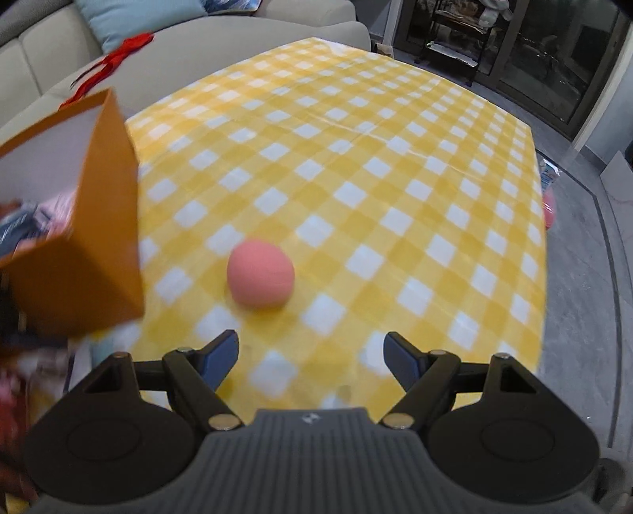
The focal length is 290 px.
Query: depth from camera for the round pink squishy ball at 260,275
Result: ~8.0 inches
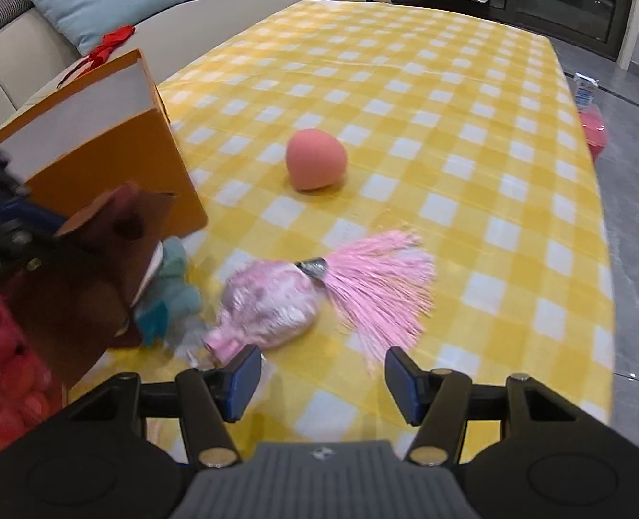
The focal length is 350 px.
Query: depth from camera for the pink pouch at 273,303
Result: ~8.2 inches
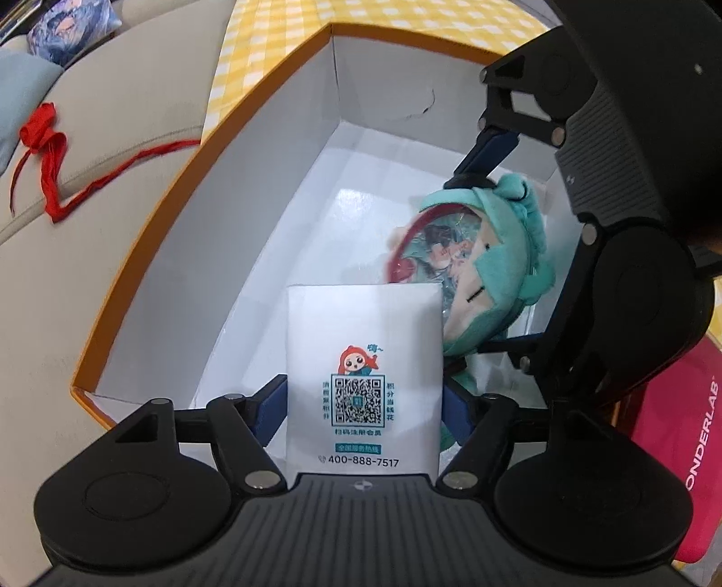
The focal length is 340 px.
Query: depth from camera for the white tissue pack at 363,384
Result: ~5.2 inches
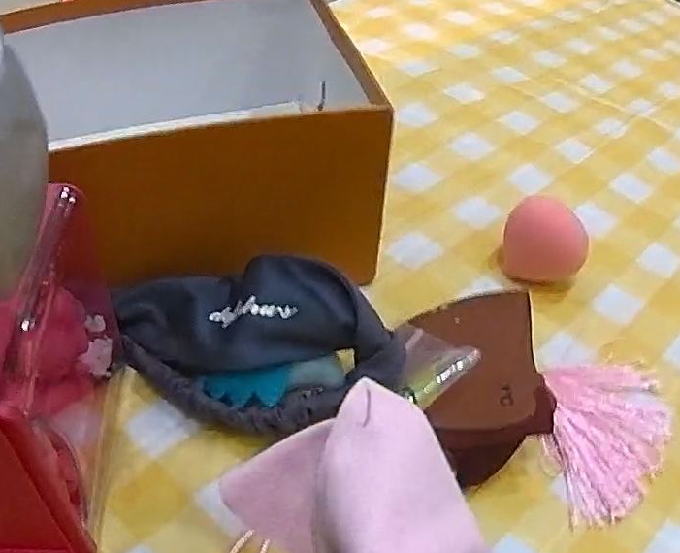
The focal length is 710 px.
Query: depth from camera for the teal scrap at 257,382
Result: ~13.0 inches
